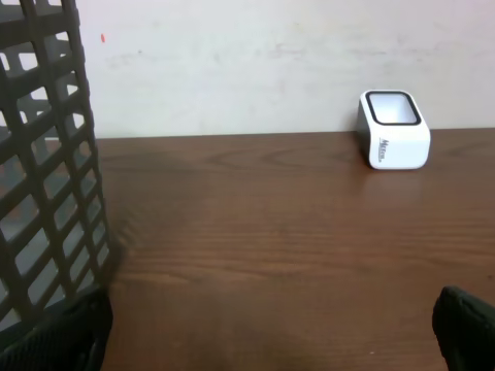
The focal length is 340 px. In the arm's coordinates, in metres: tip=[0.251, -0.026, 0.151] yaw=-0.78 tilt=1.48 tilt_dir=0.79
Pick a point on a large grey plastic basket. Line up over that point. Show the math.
Large grey plastic basket: at (9, 176)
Spot straight below the gripper: below the picture
Gap right in the picture ≈ -0.130 m
Gap up in the picture ≈ 0.081 m
Picture right, in the arm's axes = (cos(yaw), sin(yaw)) = (cos(-0.78), sin(-0.78)) = (0.711, -0.703)
Picture up, in the arm's axes = (-sin(yaw), cos(yaw)) = (0.703, 0.711)
Move = gap right * picture right + gap up * picture up = -0.130 * (0.711, -0.703) + 0.081 * (0.703, 0.711) = (-0.035, 0.149) m
Target = tip + move = (0.251, -0.026) + (-0.035, 0.149) = (0.216, 0.123) m
Distance to move = sqrt((-0.035)^2 + 0.149^2) = 0.153 m
Lined up before moving (within 0.02 m)? 0.153 >= 0.02, so no
